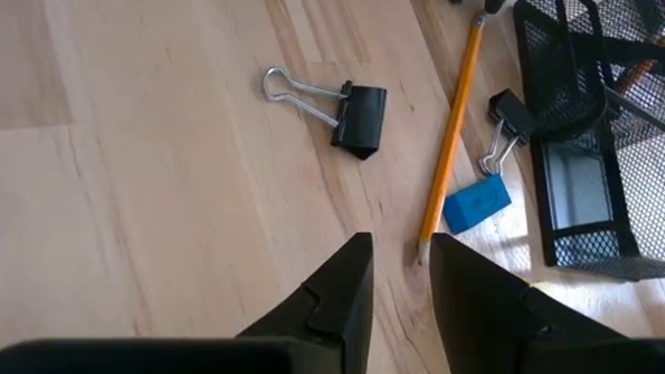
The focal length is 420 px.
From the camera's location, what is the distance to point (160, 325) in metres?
0.137

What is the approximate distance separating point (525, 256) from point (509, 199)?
1.40 inches

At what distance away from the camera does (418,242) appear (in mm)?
199

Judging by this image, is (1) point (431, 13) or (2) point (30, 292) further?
(1) point (431, 13)

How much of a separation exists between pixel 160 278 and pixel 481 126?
0.192 meters

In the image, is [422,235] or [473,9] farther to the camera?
[473,9]

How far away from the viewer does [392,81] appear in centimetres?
22.0

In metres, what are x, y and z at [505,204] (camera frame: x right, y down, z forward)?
(0.098, 0.010, 0.230)

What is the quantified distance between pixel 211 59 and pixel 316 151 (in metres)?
0.056

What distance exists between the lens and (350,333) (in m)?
0.063

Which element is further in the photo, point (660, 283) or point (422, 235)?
point (660, 283)

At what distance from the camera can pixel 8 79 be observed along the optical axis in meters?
0.134

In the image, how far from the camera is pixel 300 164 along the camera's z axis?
0.178 m

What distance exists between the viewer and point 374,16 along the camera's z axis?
0.742ft

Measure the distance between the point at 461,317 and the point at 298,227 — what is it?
0.325 ft

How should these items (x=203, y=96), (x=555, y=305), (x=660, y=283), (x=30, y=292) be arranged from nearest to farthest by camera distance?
1. (x=555, y=305)
2. (x=30, y=292)
3. (x=203, y=96)
4. (x=660, y=283)

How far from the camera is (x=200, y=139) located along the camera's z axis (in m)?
0.159

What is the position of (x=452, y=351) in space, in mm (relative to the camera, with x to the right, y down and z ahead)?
(25, 34, 85)

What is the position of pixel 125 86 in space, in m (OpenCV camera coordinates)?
(-0.071, -0.035, 0.151)

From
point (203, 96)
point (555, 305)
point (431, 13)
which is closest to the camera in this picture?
point (555, 305)

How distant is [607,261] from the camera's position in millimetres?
229

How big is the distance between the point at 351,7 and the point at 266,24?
0.177ft
